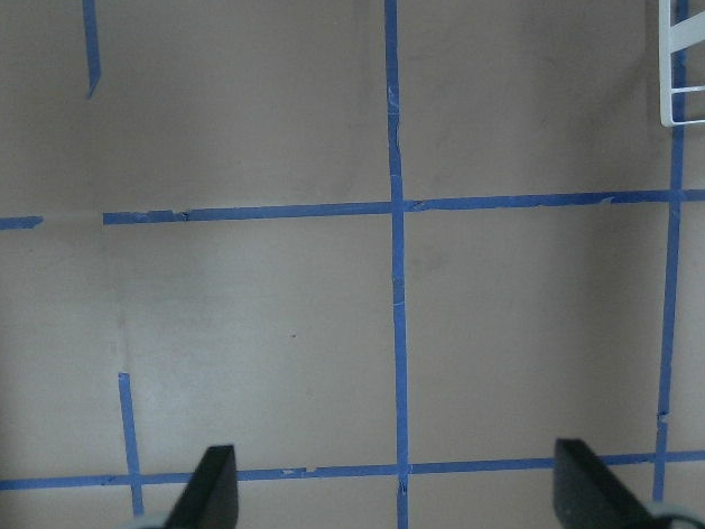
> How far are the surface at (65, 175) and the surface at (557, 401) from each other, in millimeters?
473 millimeters
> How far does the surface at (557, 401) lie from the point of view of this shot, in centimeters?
It's 47.1 centimeters away.
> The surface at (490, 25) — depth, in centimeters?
Maybe 42.3 centimeters.
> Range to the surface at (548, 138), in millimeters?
Estimated at 437 millimeters.
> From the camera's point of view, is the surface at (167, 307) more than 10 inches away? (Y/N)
Y
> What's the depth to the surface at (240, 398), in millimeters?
Its depth is about 469 millimeters.
